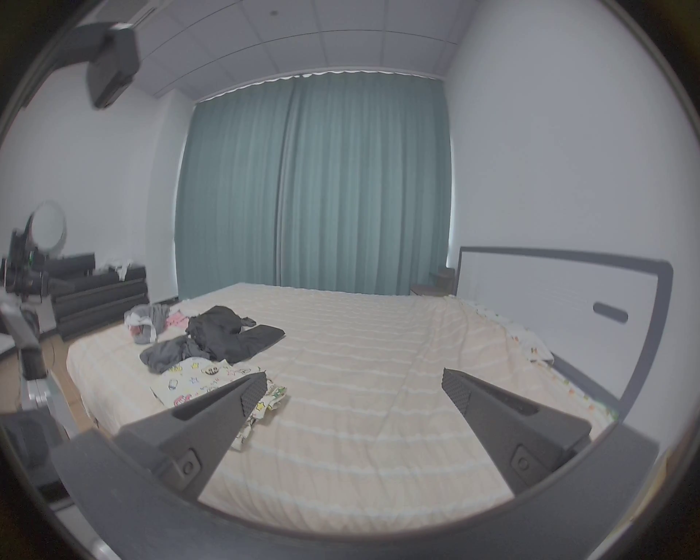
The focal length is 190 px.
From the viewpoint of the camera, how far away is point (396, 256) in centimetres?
183.0

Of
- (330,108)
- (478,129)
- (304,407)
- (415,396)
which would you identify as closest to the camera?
(304,407)

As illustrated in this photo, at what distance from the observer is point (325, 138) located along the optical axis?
1.655 metres

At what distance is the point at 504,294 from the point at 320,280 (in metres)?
1.576

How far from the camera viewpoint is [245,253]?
6.325ft

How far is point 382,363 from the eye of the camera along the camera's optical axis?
23.50 inches

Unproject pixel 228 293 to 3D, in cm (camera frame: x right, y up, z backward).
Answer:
(-91.2, -9.8, -126.7)

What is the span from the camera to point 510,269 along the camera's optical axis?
868 millimetres

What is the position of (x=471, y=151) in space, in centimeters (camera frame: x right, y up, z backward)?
(103.2, 108.0, -122.4)

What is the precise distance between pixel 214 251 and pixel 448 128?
9.838 ft

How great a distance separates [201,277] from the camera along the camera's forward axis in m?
2.007

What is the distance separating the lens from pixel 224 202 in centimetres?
183.1

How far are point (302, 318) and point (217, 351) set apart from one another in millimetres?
493

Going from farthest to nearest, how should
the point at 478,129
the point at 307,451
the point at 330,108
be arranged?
the point at 330,108
the point at 478,129
the point at 307,451

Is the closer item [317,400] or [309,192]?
[317,400]

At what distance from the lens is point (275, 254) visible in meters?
1.894

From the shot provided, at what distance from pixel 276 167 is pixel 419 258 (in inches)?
69.97

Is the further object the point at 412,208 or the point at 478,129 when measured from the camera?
the point at 412,208

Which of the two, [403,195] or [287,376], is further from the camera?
[403,195]

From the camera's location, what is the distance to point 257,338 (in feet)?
2.101

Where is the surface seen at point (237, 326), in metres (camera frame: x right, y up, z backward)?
(-0.445, -0.183, -0.675)

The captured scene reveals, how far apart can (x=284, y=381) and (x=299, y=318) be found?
1.615 feet

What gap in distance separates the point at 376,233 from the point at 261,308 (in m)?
1.251
